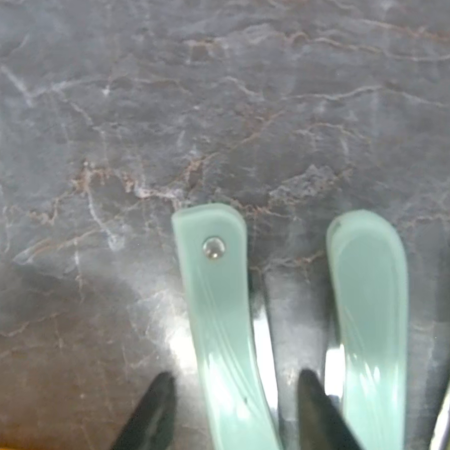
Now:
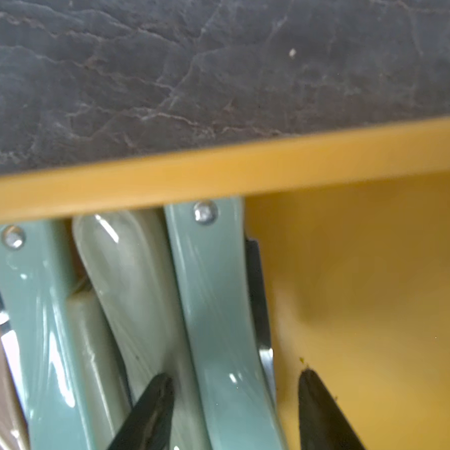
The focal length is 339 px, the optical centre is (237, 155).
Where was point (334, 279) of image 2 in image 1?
out of view
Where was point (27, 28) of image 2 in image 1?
out of view
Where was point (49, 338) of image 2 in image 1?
out of view
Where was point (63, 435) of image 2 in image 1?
out of view
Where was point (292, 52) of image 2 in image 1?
out of view
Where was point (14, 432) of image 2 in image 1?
out of view
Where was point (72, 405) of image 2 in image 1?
out of view
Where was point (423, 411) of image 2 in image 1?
out of view
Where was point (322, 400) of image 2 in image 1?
on the gripper
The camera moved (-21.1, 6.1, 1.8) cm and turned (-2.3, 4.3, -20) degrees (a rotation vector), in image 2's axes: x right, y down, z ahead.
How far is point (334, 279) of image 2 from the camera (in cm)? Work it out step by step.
Match in image 1: out of view, so can't triangulate
Depth by eye ≈ 11.1 cm
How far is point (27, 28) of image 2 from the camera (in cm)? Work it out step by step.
Match in image 1: out of view, so can't triangulate
Depth by eye ≈ 10.6 cm
